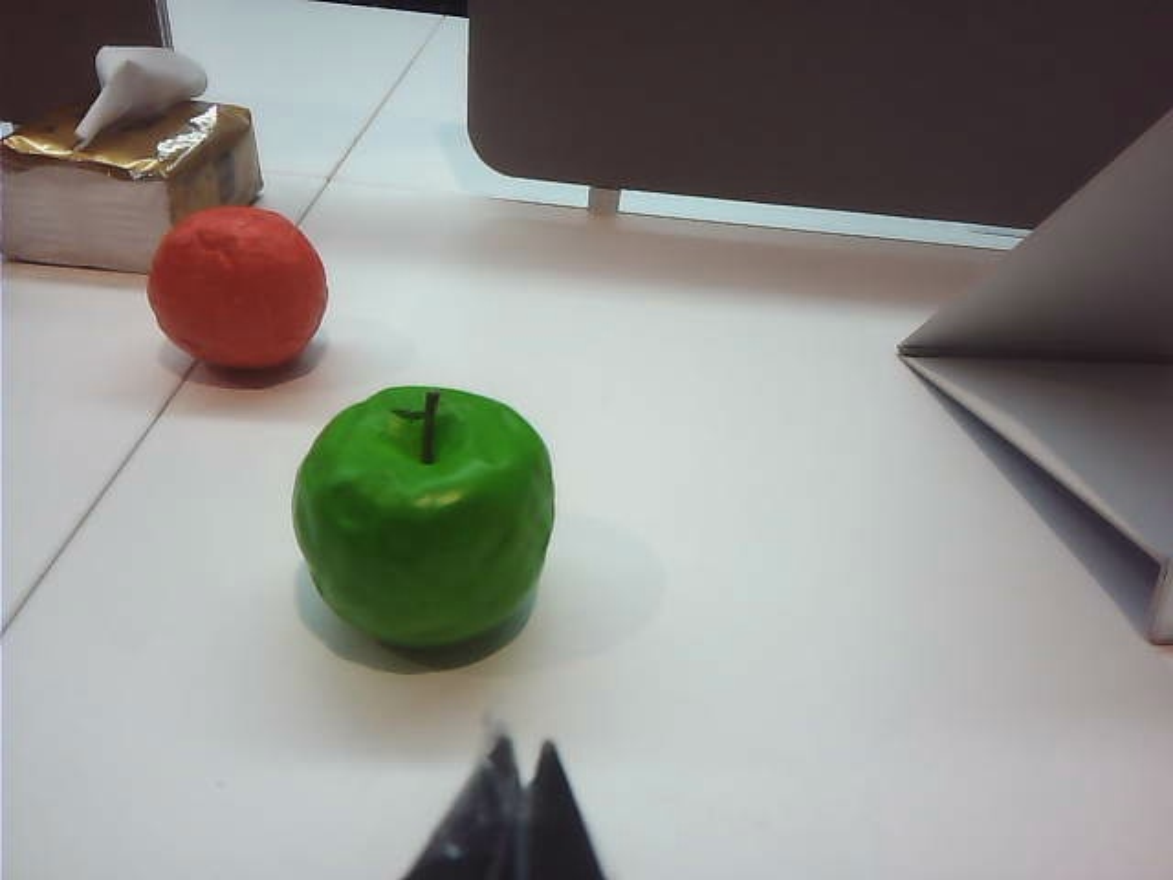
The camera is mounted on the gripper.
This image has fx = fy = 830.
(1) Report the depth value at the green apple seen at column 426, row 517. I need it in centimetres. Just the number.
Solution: 23.3
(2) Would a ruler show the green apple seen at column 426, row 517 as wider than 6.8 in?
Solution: No
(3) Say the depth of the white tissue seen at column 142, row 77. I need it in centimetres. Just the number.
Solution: 46.6
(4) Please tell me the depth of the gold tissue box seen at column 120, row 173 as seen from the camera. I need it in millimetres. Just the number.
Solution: 430
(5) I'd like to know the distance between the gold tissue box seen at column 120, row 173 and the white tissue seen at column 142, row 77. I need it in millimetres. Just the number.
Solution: 75
